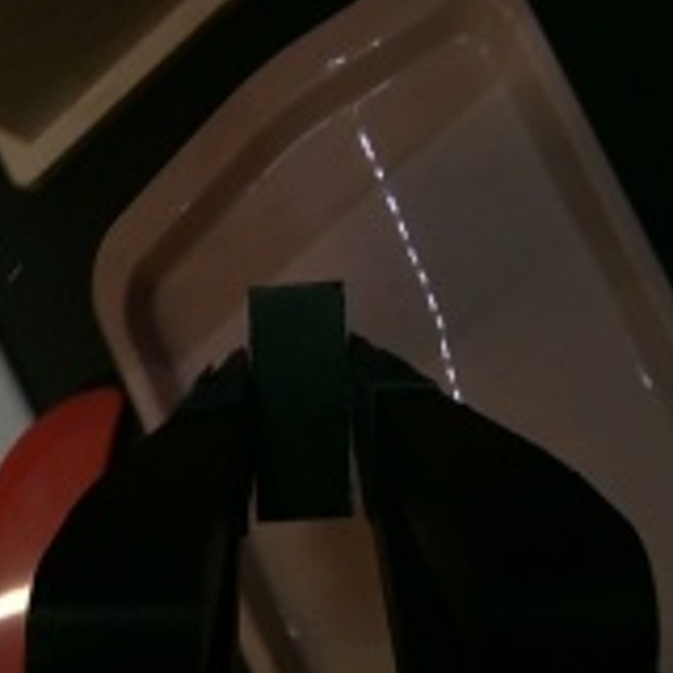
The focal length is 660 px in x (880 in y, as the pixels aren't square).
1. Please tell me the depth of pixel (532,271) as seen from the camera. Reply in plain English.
Depth: 205 mm.
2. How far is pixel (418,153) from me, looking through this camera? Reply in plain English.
Close to 203 mm.
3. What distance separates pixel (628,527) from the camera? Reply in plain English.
Roughly 79 mm from the viewpoint.
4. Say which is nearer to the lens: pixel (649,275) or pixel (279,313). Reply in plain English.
It looks like pixel (279,313) is nearer.
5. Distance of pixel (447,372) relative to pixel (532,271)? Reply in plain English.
That's roughly 34 mm.
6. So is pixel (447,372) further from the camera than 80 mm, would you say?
Yes
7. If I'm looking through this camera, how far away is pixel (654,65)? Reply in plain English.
Roughly 206 mm from the viewpoint.
